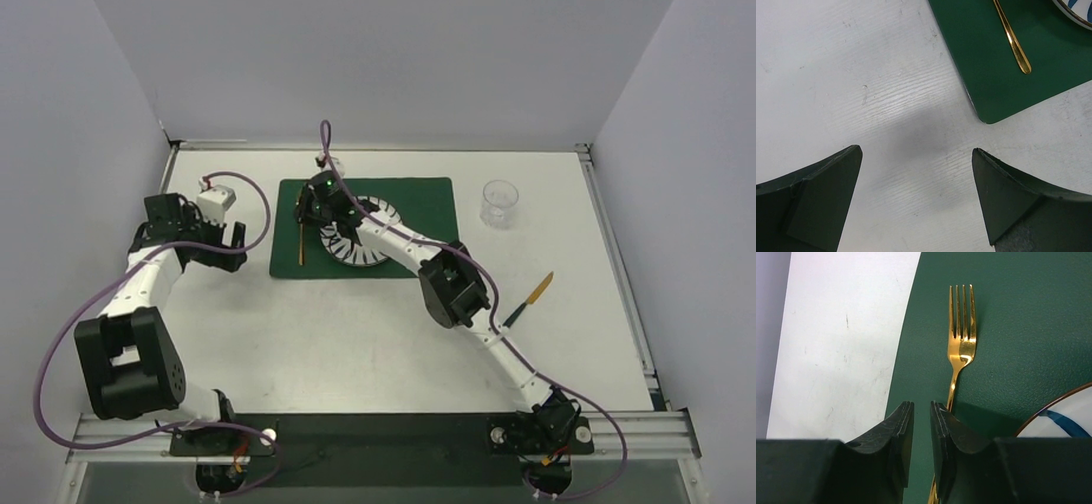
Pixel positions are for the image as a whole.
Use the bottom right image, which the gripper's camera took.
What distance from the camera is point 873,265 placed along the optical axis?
0.232 m

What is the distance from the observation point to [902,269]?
20.7cm

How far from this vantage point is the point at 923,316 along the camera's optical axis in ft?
0.607

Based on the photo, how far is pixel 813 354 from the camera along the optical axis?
29.8cm

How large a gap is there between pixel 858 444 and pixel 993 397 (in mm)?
106

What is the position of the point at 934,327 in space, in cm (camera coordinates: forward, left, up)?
(17.8, -1.0, 4.3)

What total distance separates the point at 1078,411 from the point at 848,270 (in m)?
0.280

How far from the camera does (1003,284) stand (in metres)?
0.147

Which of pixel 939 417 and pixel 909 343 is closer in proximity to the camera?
pixel 939 417

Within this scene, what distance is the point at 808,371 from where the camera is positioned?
0.994 ft

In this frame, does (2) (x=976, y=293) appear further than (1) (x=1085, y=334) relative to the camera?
Yes

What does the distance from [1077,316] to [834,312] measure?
262 mm

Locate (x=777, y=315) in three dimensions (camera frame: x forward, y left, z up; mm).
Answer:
(386, 275, 117)

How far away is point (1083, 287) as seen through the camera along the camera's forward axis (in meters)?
0.121

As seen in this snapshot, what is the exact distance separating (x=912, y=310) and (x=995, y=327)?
0.080 meters

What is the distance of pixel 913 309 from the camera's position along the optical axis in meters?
0.192

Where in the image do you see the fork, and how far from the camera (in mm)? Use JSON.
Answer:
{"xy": [961, 348], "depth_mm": 162}

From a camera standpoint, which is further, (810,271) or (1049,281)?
(810,271)
